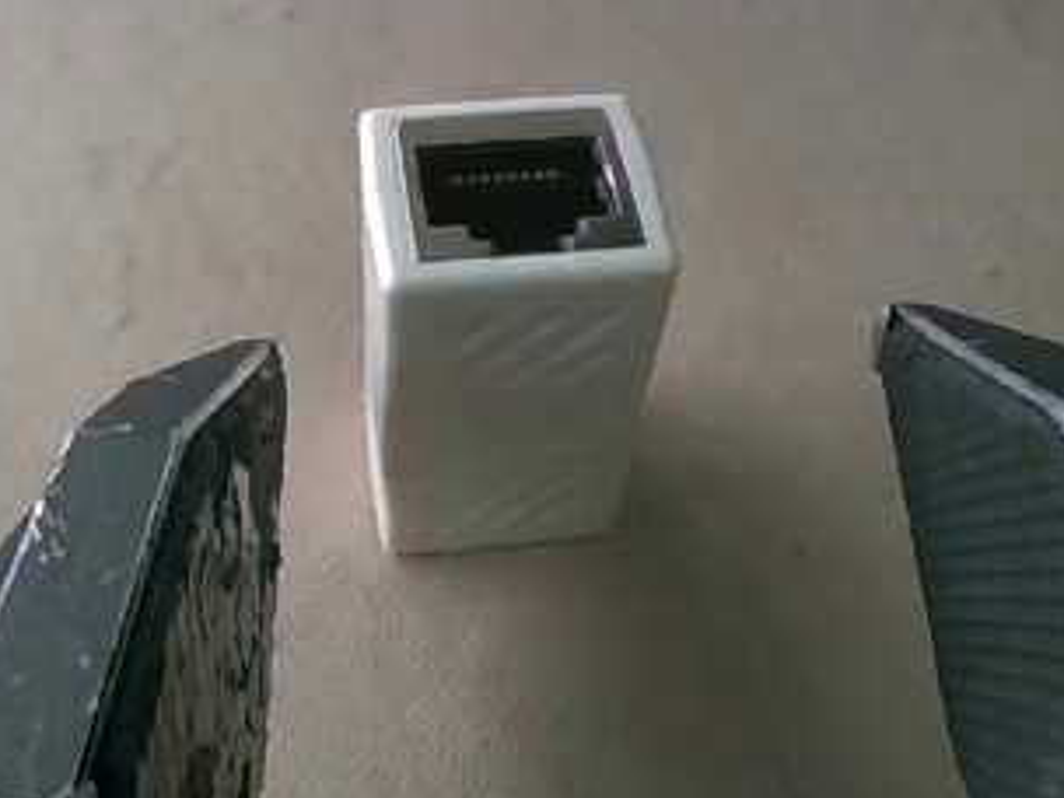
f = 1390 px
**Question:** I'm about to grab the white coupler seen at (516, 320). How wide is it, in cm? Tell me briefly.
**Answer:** The white coupler seen at (516, 320) is approximately 2.1 cm in width.

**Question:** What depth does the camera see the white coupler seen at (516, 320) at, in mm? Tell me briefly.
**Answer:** The camera sees the white coupler seen at (516, 320) at a depth of 95 mm.

